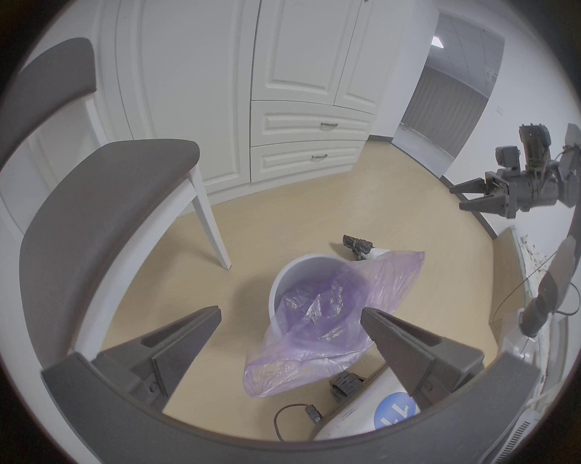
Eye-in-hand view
Operator: Guess how far the surface at (422,322) is from the lens. (Unit: centimeters)
Robot: 49.4
Operator: I want to know how far the surface at (158,149) is from the camera. (Unit: centimeters)
Robot: 18.9
Operator: The surface at (243,221) and the surface at (323,276): which one is nearer to the camera?
Robot: surface at (323,276)
Operator: Guess how far the surface at (240,111) is from the lens. (Unit: centimeters)
Robot: 44.4
Operator: Depth to the surface at (217,316), please. (Unit: centimeters)
Robot: 8.9
Operator: What is the distance between the surface at (240,111) and the surface at (316,275), measured point to point? (Unit: centimeters)
Robot: 58.1
Operator: How far does the surface at (316,275) lie from the point of view of this shot? (Unit: centimeters)
Robot: 38.3
Operator: What is the direct line distance between the surface at (422,322) and the surface at (217,316)? (Unit: centimeters)
Robot: 81.9
